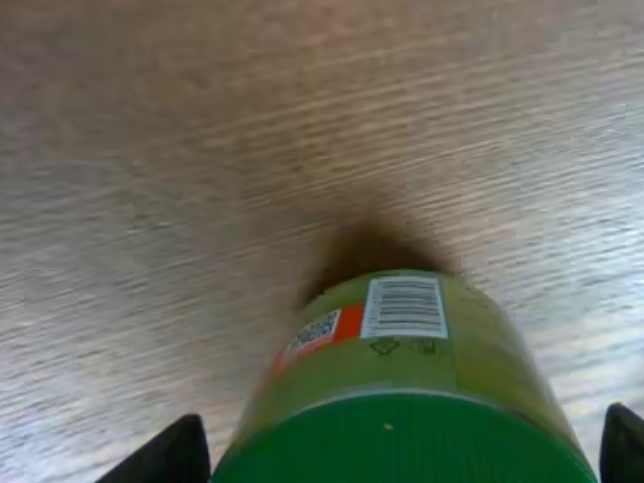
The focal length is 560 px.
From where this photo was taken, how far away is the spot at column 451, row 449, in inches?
2.5 in

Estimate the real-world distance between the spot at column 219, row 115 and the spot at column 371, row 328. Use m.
0.064 m

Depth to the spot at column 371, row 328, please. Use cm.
9.3 cm

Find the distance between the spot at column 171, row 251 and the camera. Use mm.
142 mm

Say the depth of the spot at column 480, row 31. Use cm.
12.2 cm

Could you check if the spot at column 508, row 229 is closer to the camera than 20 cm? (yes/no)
yes

